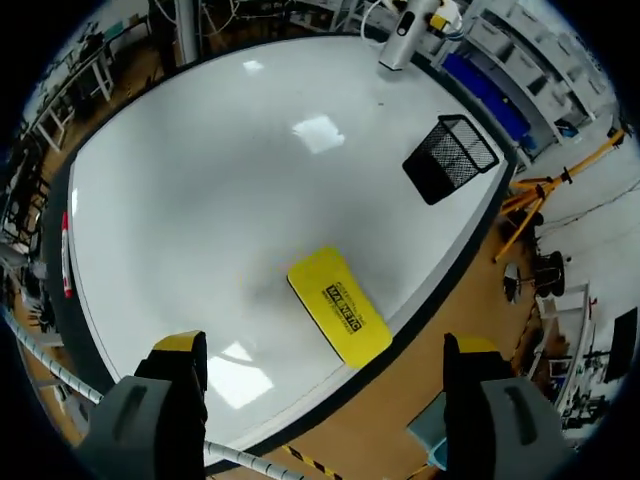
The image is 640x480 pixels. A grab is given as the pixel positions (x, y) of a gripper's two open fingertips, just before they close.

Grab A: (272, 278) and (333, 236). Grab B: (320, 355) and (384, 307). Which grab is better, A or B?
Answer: B

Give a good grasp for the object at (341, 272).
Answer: [[305, 330], [366, 288]]

